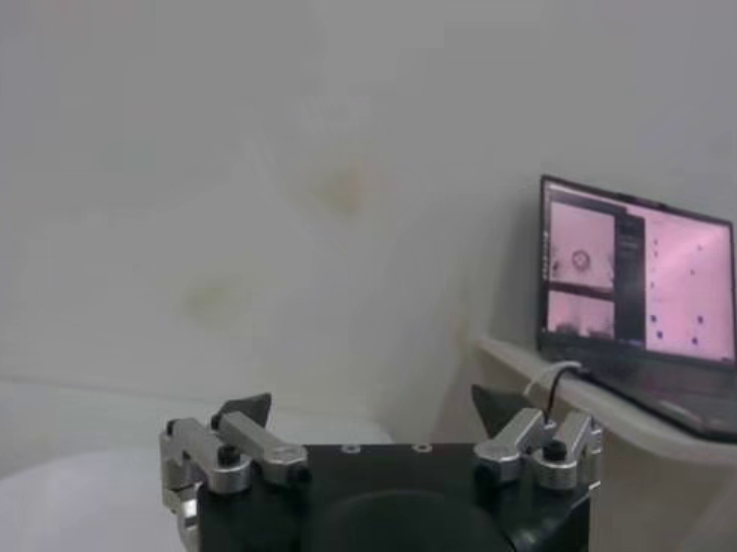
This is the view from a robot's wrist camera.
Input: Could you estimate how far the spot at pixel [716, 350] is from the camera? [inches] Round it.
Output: Its depth is about 30 in.
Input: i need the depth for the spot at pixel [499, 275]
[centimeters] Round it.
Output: The depth is 76 cm.
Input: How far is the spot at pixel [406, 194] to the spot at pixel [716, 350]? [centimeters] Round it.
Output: ~53 cm
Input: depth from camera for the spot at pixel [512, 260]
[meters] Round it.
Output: Close to 0.77 m.
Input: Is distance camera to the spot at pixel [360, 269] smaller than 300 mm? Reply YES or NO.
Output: NO
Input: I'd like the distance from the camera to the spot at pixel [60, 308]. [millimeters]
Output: I'd estimate 615 mm.
